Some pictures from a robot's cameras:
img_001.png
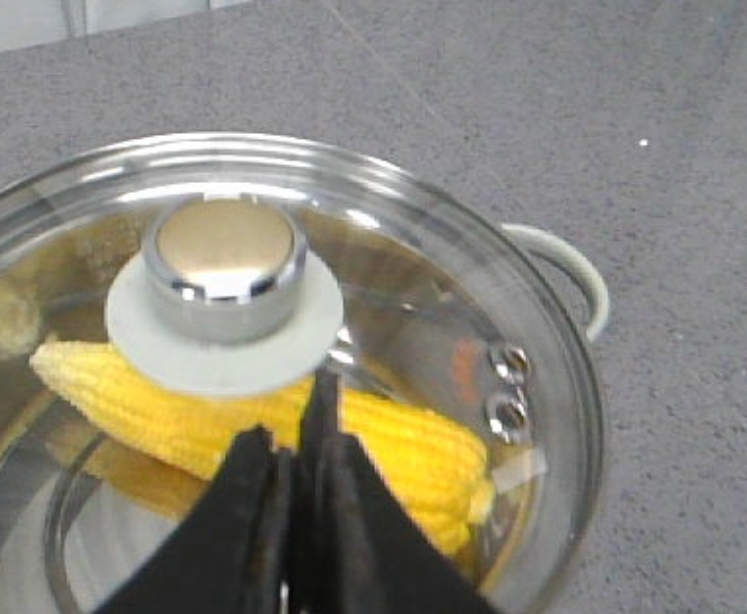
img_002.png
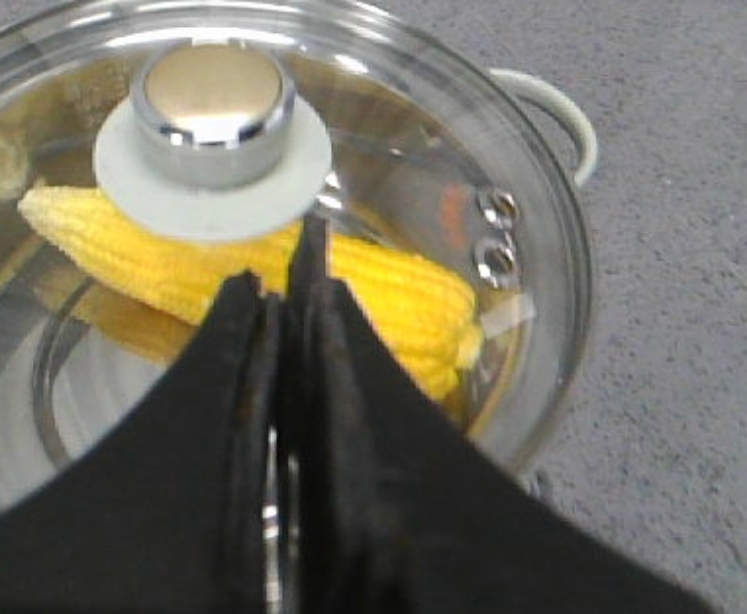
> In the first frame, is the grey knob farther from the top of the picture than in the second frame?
Yes
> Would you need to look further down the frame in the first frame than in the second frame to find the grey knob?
Yes
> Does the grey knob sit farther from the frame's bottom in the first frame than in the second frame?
No
